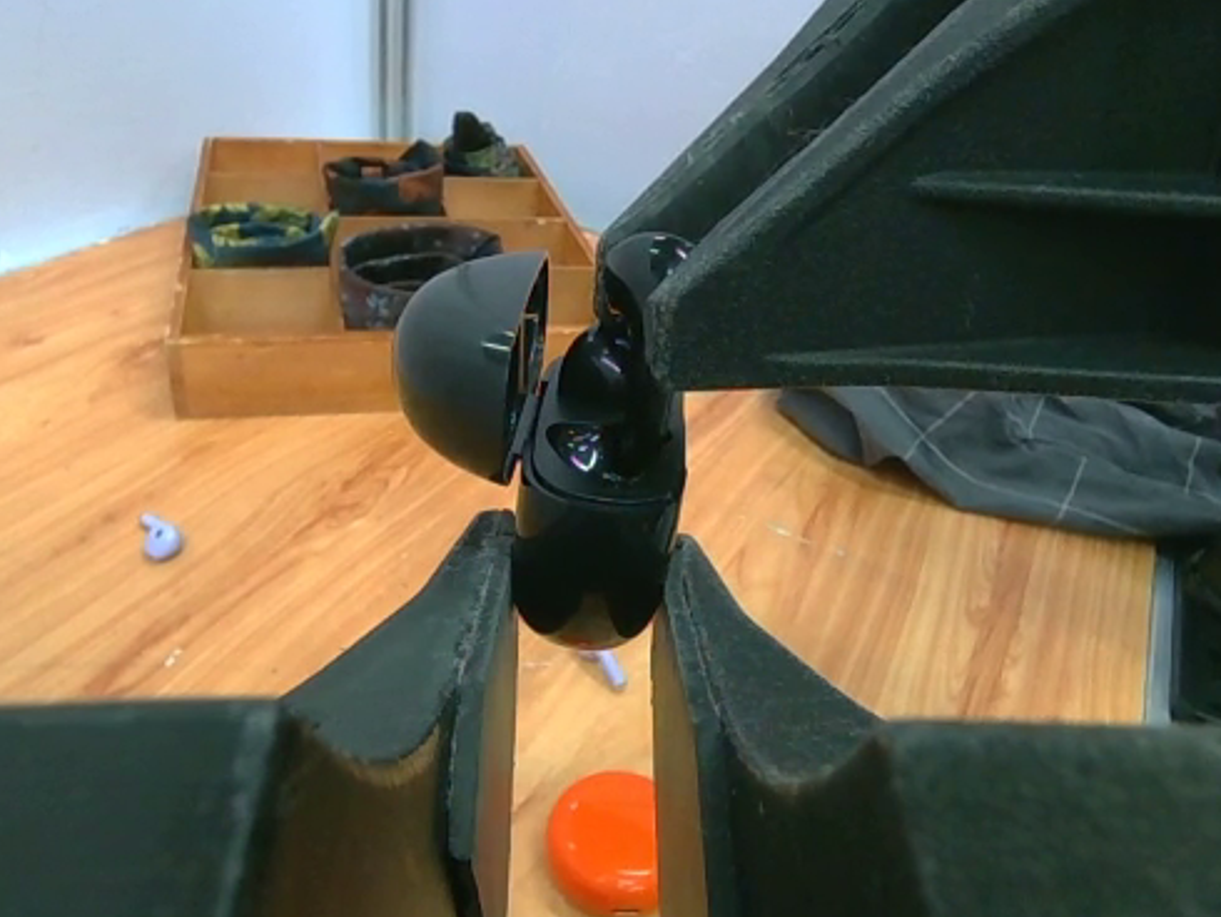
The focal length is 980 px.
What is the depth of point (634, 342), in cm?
11.8
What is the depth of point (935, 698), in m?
0.411
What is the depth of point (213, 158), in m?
0.763
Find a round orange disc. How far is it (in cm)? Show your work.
Pixel: (604, 821)
Edges: (601, 773), (601, 915)
Size in pixels = 915 - 773 = 142 px
Real size ≈ 4.5 cm
Distance from the camera = focal length × real size / size in pixels = 980 × 4.5 / 142 = 31.1 cm
